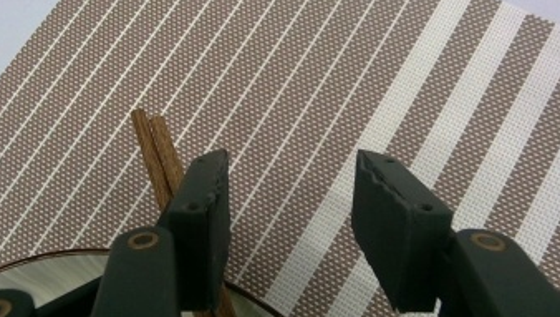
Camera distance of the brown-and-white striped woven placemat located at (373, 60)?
Around 155 mm
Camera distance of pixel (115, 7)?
Around 162 mm
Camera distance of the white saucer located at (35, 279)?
Around 112 mm
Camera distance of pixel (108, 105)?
Around 152 mm
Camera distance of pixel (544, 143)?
Around 147 mm
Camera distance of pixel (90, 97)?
Around 153 mm
